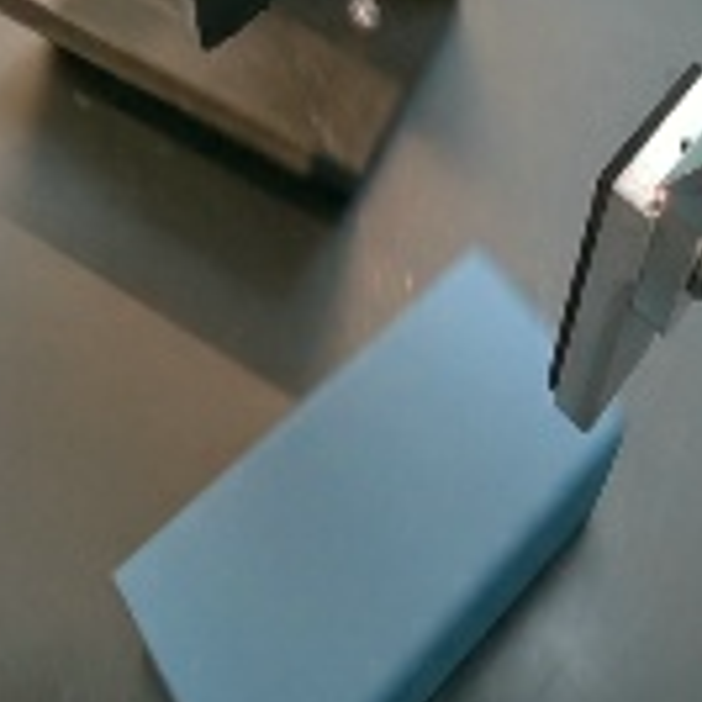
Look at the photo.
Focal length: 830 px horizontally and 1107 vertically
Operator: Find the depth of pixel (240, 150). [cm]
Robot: 25.7
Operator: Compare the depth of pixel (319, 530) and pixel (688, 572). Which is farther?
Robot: pixel (688, 572)
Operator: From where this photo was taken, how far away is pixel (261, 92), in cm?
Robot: 25.8
